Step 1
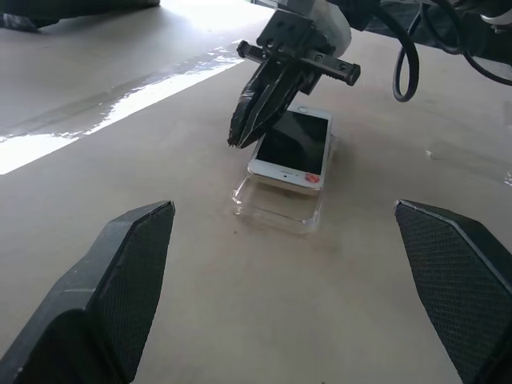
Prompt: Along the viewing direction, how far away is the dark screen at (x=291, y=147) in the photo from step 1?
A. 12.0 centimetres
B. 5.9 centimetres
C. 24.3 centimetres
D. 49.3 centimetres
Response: C. 24.3 centimetres

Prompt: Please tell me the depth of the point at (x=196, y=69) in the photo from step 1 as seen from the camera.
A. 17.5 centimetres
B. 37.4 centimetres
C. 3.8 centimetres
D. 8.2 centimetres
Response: B. 37.4 centimetres

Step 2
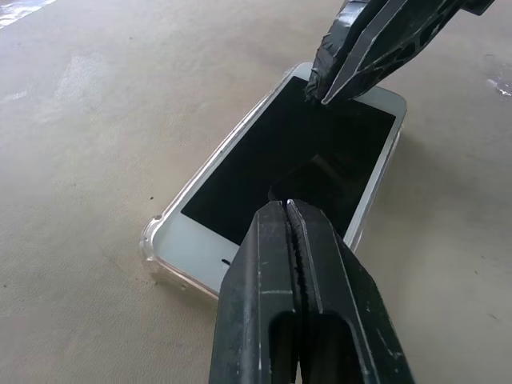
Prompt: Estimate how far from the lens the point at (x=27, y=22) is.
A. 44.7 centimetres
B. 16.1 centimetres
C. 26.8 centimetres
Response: B. 16.1 centimetres

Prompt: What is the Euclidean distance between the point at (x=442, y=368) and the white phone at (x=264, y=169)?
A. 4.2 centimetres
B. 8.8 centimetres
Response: B. 8.8 centimetres

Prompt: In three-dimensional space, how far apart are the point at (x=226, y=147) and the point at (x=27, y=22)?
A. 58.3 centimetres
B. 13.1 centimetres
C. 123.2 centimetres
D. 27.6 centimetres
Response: B. 13.1 centimetres

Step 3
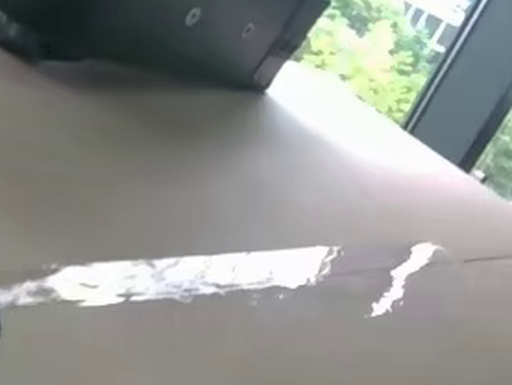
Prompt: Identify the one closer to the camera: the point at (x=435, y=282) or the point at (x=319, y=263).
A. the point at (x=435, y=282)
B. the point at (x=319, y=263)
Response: B. the point at (x=319, y=263)

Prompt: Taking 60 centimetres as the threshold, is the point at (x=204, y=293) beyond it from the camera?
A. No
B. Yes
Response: A. No

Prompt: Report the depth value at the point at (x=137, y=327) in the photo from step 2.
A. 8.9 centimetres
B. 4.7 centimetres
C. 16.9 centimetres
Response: A. 8.9 centimetres

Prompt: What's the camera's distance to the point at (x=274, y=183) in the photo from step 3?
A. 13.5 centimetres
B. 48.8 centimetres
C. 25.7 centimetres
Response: B. 48.8 centimetres

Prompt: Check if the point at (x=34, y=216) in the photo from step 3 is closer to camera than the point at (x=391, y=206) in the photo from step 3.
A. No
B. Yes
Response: B. Yes

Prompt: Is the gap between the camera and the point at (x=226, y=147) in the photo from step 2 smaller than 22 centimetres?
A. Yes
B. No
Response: A. Yes

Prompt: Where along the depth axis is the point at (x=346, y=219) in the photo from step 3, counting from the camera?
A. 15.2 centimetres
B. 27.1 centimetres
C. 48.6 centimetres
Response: C. 48.6 centimetres

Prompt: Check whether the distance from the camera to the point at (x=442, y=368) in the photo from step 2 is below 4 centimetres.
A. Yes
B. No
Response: B. No

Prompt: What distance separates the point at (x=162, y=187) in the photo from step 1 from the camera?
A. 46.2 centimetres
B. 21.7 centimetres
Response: B. 21.7 centimetres

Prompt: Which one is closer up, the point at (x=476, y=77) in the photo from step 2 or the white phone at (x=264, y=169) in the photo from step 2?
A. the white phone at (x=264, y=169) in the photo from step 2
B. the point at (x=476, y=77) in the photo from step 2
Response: A. the white phone at (x=264, y=169) in the photo from step 2

